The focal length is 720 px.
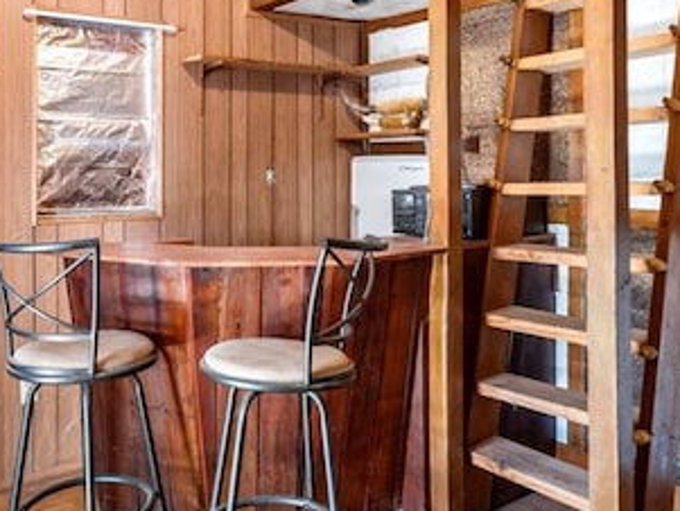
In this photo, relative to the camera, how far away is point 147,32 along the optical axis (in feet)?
10.1

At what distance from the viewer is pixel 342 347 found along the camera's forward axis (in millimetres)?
2396

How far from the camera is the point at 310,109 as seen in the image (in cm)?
367

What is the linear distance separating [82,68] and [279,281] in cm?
139

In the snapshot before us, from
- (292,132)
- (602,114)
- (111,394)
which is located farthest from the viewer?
(292,132)

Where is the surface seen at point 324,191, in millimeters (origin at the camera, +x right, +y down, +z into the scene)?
(-91, -345, 3780)

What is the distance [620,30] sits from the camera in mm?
2005

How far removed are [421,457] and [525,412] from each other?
0.55 meters

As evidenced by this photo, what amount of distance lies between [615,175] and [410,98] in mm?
1583

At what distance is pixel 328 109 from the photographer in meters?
3.75

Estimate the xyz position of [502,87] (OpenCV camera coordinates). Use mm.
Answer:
(701, -740, 3154)

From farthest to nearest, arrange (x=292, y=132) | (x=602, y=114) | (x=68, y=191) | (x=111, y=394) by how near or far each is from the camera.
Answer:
(x=292, y=132) → (x=68, y=191) → (x=111, y=394) → (x=602, y=114)

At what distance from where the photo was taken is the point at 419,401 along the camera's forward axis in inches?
104

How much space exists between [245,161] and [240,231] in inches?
13.4

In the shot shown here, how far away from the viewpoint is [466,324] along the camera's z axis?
8.81 feet

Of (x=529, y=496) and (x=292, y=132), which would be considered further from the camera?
(x=292, y=132)

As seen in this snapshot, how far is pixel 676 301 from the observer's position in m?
2.23

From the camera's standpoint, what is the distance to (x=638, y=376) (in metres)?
2.32

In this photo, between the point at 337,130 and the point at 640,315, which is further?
the point at 337,130

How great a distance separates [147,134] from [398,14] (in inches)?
55.3

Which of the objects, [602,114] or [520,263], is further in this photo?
[520,263]

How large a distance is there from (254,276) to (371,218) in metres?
1.64

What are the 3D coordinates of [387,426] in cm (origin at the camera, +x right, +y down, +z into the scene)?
(16, 59, 262)
